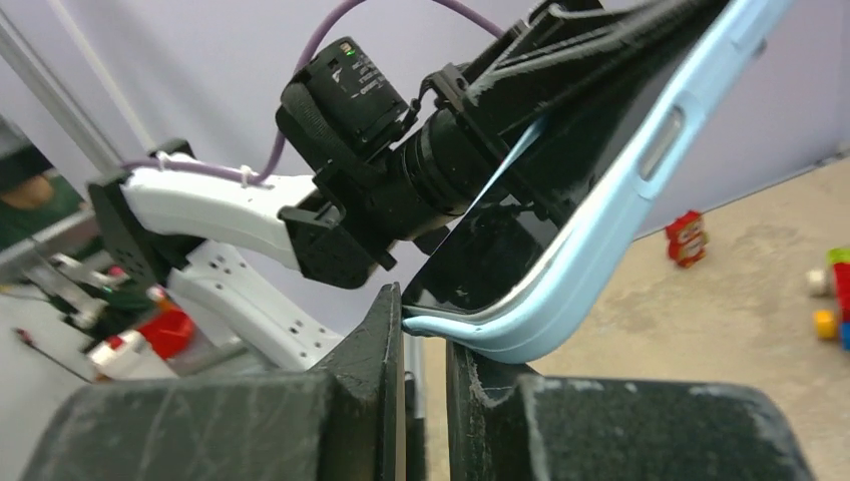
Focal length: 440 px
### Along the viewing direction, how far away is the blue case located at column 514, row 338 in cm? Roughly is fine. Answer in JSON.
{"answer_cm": 8}

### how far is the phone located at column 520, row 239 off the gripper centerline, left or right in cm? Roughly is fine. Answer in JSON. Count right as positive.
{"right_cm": 3}

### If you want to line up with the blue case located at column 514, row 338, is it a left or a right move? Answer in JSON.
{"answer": "right"}

